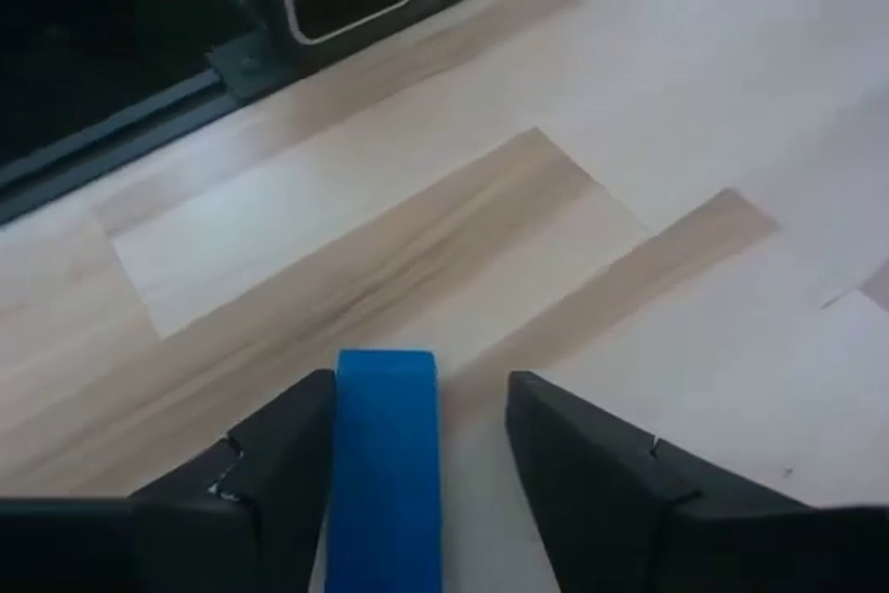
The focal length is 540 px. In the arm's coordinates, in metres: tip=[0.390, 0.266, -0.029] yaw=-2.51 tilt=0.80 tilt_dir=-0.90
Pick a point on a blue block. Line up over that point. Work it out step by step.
Blue block: at (384, 508)
Going straight down, the gripper lands at: (426, 390)
Error right in the picture ≈ -0.008 m
Error up in the picture ≈ -0.024 m
Picture right, in the arm's axes = (cos(yaw), sin(yaw)) = (cos(-2.51), sin(-2.51)) = (-0.807, -0.590)
Picture up, in the arm's axes = (-sin(yaw), cos(yaw)) = (0.590, -0.807)
Move = error right × picture right + error up × picture up = -0.008 × (-0.807, -0.590) + (-0.024) × (0.590, -0.807) = (-0.008, 0.024) m
New position = tip + move = (0.390, 0.266) + (-0.008, 0.024) = (0.382, 0.290) m
Distance to move = √((-0.008)² + 0.024²) = 0.025 m
Lined up before moving (within 0.02 m)? 0.025 ≥ 0.02, so no
